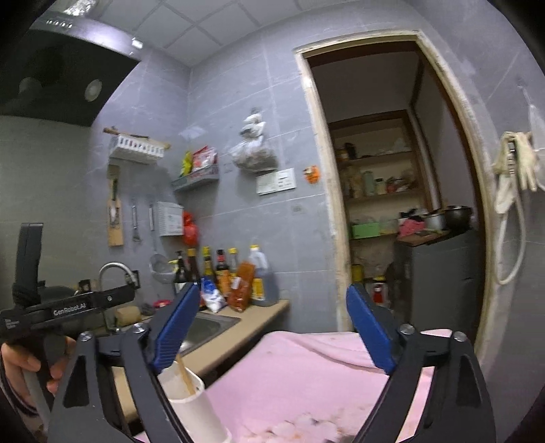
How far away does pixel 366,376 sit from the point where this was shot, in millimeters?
283 mm
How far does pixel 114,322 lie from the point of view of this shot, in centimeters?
49.9 cm
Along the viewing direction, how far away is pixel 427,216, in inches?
44.9 in
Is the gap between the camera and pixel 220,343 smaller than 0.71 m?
yep
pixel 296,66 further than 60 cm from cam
yep
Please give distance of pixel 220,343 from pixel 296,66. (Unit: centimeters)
120.6 cm
